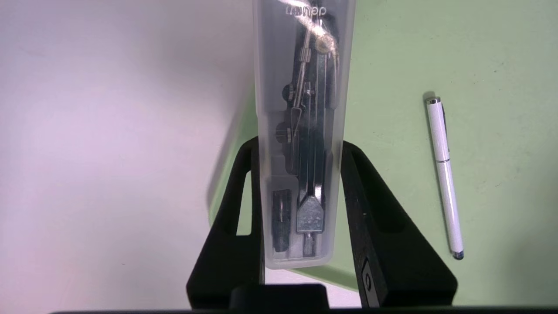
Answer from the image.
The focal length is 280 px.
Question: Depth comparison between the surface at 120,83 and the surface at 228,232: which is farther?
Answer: The surface at 120,83 is further.

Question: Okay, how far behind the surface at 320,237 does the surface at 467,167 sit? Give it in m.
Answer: Roughly 0.06 metres.

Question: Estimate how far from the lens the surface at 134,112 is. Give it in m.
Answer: It's about 0.20 metres away.

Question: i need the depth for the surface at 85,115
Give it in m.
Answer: Close to 0.20 metres.

